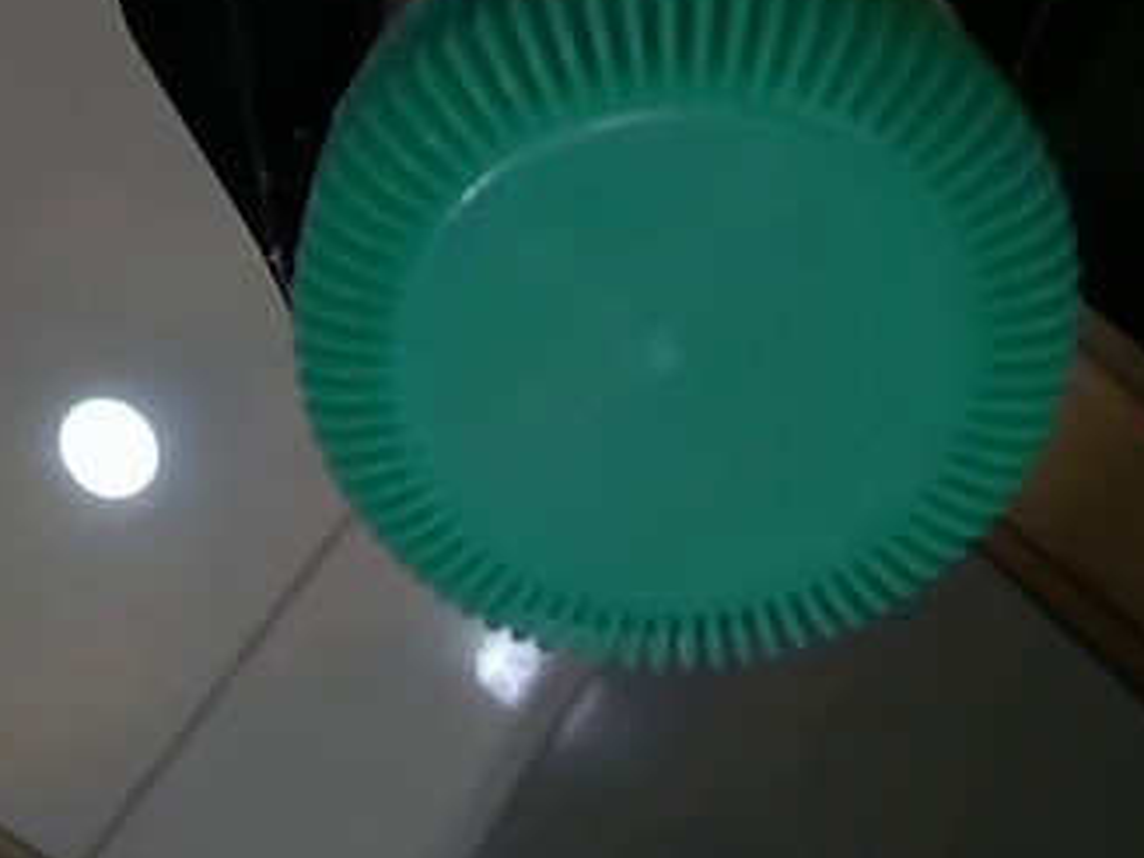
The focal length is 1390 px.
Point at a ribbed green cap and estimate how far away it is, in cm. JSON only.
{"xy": [690, 285], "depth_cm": 5.9}
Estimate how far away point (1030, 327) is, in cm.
6.1
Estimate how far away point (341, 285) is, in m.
0.063
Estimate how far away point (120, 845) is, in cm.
75.0
